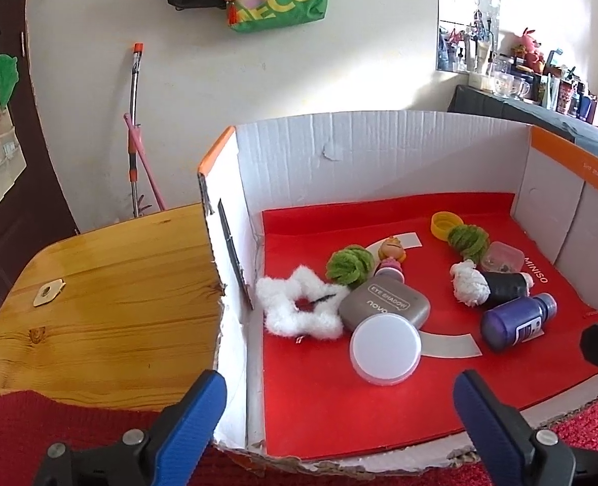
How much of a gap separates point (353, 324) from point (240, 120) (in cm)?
120.2

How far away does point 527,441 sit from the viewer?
49 millimetres

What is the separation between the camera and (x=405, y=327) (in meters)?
0.15

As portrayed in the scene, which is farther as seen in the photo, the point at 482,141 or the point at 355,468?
the point at 482,141

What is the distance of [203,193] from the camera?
0.14 m

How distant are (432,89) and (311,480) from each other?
4.462 feet

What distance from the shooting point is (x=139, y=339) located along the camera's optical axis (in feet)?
0.69

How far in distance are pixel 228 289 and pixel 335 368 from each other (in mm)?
76

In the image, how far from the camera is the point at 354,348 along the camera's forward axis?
6.02 inches

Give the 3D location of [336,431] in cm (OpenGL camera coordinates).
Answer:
(1.6, -9.2, -13.1)

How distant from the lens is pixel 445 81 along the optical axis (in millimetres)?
1074

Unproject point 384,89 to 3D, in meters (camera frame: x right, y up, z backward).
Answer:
(0.323, 0.633, -1.117)

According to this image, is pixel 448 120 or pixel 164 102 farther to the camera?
pixel 164 102

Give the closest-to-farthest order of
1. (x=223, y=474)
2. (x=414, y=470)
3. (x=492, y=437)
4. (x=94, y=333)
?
1. (x=492, y=437)
2. (x=414, y=470)
3. (x=223, y=474)
4. (x=94, y=333)

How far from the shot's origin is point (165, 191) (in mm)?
1381

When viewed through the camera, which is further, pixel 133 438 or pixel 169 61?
pixel 169 61

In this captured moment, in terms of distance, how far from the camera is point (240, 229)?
221 millimetres

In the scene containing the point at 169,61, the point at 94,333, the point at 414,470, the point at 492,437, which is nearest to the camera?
the point at 492,437

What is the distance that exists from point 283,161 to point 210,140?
3.718ft

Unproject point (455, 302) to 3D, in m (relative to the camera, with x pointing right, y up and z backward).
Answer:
(0.110, -0.040, -0.196)

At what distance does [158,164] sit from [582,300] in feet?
4.92

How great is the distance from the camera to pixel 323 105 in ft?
3.82

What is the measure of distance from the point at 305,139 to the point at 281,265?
0.338 feet
